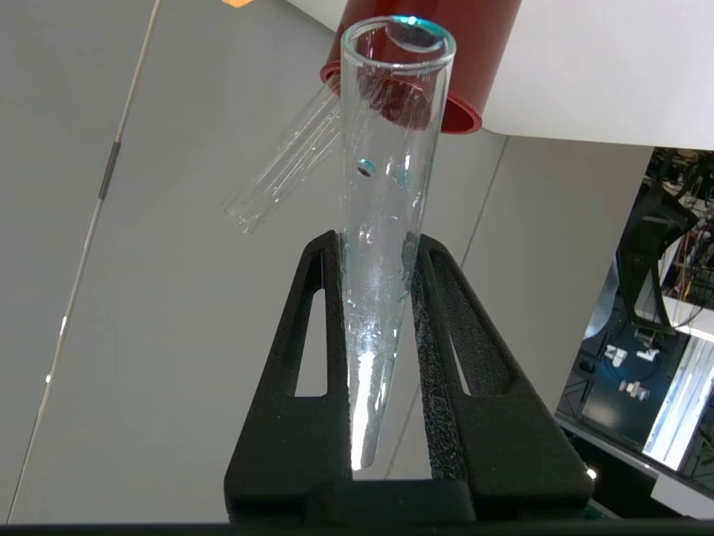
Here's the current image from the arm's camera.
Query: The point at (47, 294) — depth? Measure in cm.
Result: 35.0 cm.
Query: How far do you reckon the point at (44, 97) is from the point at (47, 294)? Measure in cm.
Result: 14.2 cm.
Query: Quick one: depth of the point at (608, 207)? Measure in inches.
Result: 31.3 in.
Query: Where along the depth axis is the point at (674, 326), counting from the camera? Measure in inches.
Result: 100.6 in.
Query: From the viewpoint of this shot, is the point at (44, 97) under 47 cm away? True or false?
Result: True.
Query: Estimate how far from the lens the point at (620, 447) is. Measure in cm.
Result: 326.9 cm.
